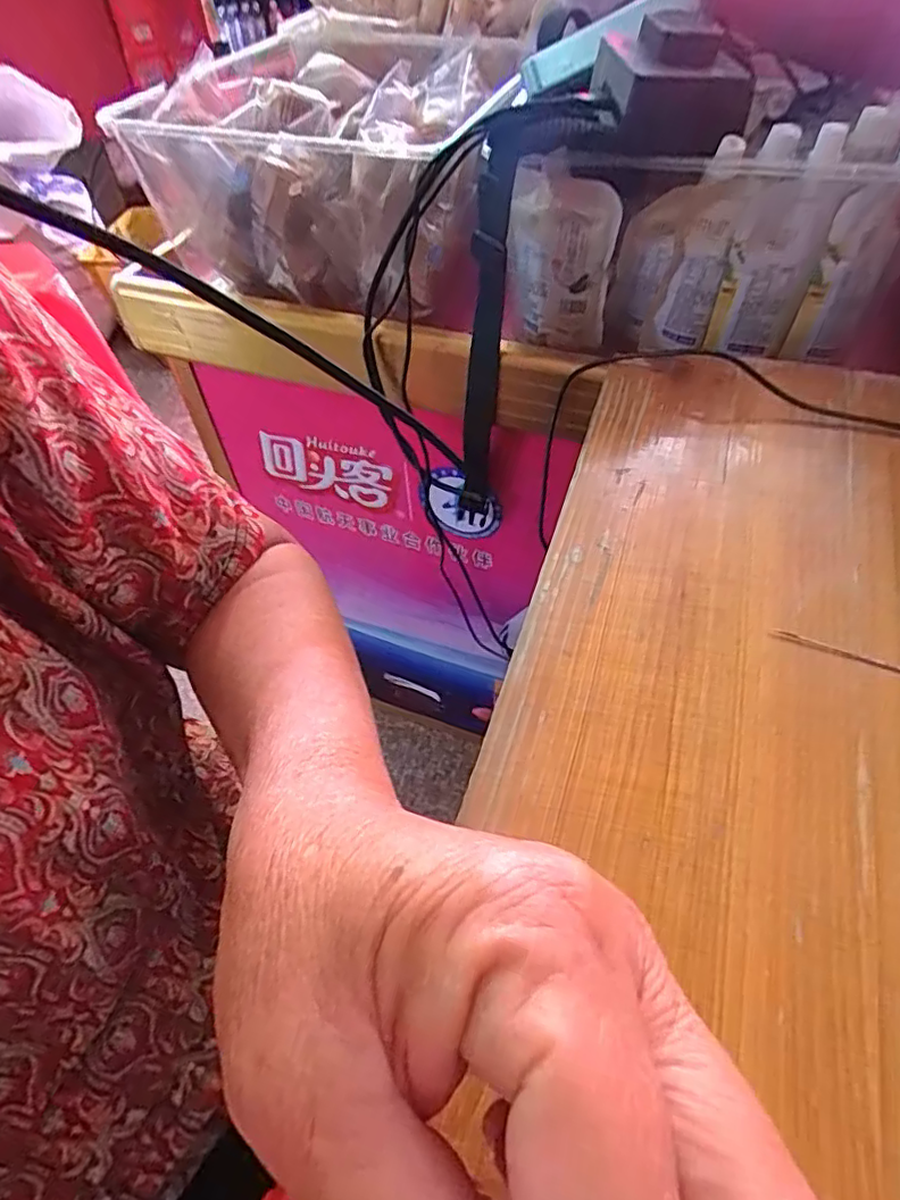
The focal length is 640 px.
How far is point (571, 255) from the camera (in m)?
0.45
